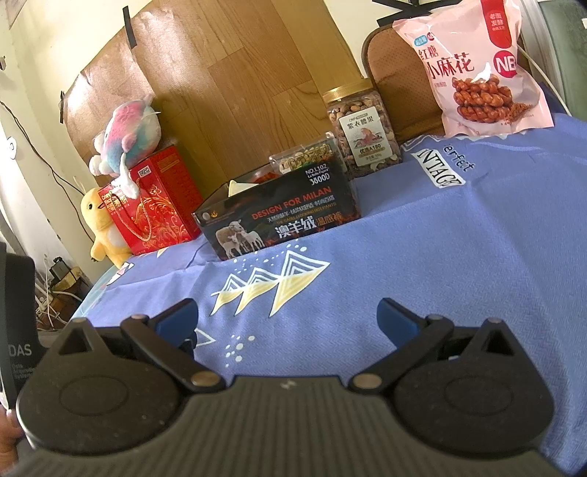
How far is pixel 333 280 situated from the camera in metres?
0.247

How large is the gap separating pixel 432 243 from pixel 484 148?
0.208 meters

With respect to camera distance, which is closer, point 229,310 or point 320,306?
point 320,306

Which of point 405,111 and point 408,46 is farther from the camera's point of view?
point 405,111

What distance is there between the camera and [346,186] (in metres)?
0.299

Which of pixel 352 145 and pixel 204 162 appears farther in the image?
pixel 204 162

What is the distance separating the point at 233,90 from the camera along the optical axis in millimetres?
491

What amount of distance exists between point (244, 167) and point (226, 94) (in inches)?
6.62

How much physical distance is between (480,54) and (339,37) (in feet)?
0.851

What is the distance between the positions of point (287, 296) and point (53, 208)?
0.844m

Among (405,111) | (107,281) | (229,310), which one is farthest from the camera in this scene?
(107,281)

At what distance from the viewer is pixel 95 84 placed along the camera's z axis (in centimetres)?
50.6

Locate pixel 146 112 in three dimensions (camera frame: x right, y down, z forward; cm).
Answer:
(-29.0, -25.5, 47.5)

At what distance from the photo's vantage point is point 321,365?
17.7 cm

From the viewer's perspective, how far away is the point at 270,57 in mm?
444

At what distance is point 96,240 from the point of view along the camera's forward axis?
0.600 meters

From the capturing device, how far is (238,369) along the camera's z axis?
20.5cm

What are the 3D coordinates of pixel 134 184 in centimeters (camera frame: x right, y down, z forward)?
(-29.4, -9.8, 46.7)

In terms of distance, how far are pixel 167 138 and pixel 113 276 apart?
35.4 cm

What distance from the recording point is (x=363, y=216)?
1.045 ft

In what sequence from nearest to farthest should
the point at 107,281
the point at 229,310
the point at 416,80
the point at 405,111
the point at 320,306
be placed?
the point at 320,306 < the point at 229,310 < the point at 416,80 < the point at 405,111 < the point at 107,281

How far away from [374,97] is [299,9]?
0.232 metres

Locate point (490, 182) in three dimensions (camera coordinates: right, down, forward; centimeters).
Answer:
(22.3, -5.8, 23.5)
